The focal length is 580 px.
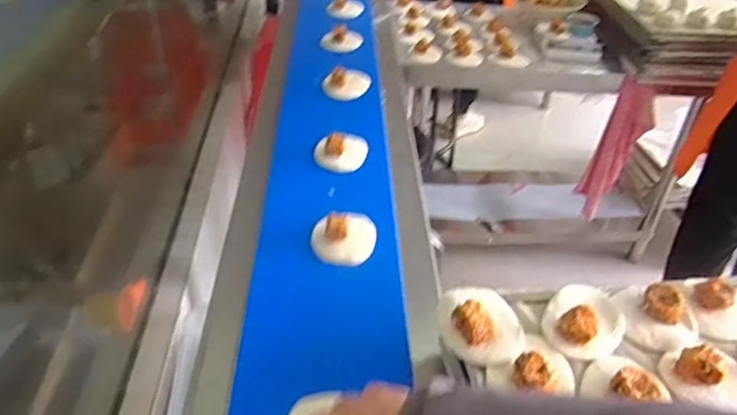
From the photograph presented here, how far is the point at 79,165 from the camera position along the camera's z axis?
2.228 meters

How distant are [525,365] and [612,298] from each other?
19.8 cm

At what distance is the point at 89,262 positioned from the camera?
4.672 ft

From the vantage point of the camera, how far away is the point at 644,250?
6.547 ft

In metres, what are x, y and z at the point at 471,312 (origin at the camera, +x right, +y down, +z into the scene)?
(0.110, 0.111, 0.609)

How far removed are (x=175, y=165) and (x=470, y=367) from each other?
1.353 meters

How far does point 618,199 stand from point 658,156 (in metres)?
0.351

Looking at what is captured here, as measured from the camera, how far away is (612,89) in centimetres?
156.1

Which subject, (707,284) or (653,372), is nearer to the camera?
(653,372)

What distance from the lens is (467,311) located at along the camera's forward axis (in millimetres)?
612

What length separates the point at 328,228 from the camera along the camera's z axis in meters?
0.819

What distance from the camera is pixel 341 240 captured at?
2.669 feet

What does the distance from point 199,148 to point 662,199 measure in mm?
1565

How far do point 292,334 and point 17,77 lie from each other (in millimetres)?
1779

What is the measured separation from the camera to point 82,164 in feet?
7.355

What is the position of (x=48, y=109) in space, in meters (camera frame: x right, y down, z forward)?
(-1.139, -0.351, 2.118)

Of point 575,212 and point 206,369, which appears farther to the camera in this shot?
point 575,212

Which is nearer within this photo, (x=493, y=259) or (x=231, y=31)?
(x=493, y=259)

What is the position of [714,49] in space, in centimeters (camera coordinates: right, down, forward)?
(88.7, -40.4, 142.8)

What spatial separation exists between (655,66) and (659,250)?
771 millimetres

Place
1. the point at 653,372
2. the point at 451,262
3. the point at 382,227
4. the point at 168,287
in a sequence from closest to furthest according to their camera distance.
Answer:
the point at 653,372
the point at 382,227
the point at 168,287
the point at 451,262

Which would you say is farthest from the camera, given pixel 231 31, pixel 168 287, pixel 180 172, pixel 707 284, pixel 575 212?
pixel 231 31

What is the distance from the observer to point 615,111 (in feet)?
5.157
